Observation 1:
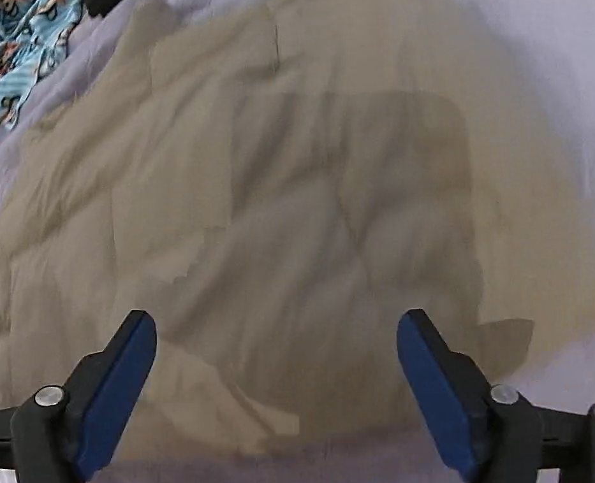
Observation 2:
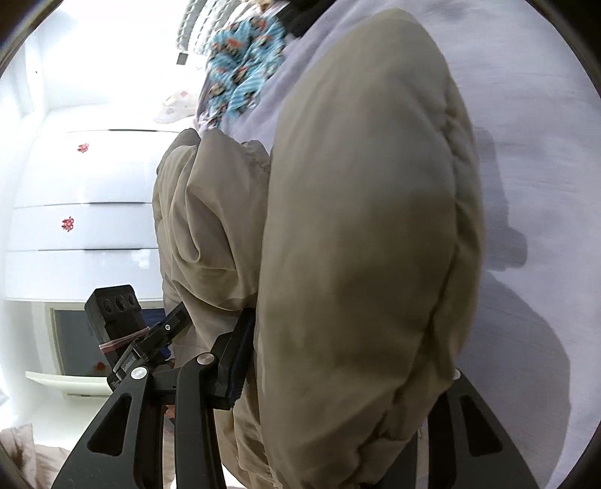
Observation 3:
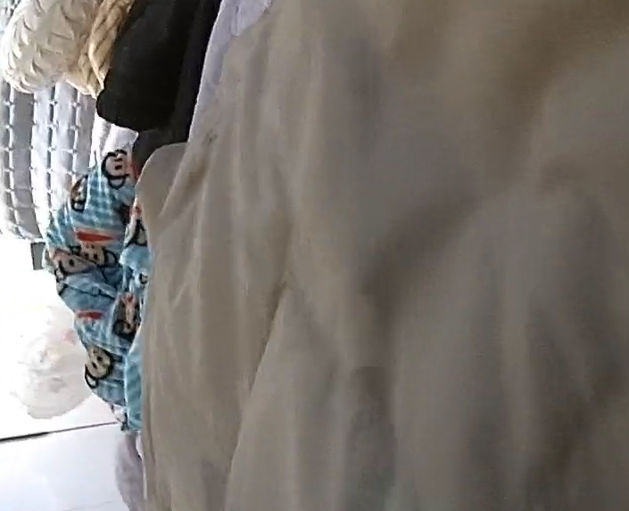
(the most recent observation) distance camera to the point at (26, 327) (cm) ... 192
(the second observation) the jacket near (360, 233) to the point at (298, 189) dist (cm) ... 3
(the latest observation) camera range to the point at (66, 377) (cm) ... 200
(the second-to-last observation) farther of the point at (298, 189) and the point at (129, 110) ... point at (129, 110)
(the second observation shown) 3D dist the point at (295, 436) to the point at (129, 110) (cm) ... 238
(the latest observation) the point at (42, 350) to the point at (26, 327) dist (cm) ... 12
